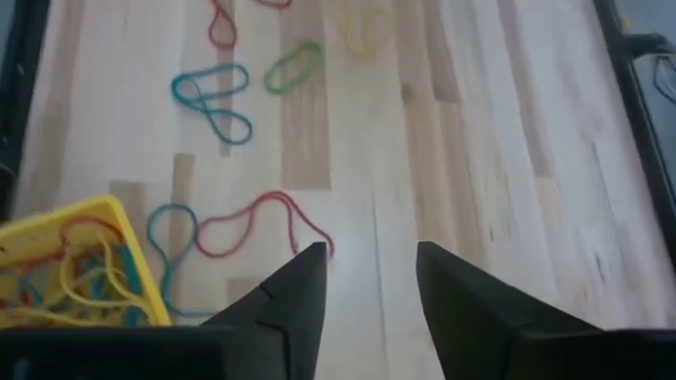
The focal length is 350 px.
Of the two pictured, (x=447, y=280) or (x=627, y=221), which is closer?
(x=447, y=280)

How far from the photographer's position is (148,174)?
0.906 ft

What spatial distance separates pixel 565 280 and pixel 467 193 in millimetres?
157

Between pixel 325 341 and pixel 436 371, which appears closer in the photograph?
pixel 325 341

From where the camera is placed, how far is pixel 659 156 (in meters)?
0.505

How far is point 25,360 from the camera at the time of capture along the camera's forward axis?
3.6 centimetres

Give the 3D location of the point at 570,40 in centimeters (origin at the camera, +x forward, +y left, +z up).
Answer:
(53.6, -35.5, 22.7)

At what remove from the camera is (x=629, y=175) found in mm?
497

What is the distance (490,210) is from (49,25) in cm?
43.8

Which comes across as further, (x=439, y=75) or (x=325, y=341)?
(x=439, y=75)

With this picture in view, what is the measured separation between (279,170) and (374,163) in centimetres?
9.6

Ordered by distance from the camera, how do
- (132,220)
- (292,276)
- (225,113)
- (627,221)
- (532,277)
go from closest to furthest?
(292,276) < (132,220) < (225,113) < (532,277) < (627,221)

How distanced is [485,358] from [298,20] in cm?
37.2

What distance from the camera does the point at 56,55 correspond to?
0.906 feet

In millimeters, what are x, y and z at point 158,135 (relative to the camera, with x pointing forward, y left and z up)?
(287, 146, 44)

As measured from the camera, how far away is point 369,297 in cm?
31.2

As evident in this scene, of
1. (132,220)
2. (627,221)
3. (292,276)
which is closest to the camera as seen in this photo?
(292,276)

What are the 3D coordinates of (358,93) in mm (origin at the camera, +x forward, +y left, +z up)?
(368, -21, 100)

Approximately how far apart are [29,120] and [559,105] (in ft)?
1.905

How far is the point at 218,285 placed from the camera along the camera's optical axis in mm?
272

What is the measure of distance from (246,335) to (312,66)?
34.8cm

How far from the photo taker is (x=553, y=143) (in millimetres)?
457

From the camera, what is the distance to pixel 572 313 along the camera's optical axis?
15.36 inches
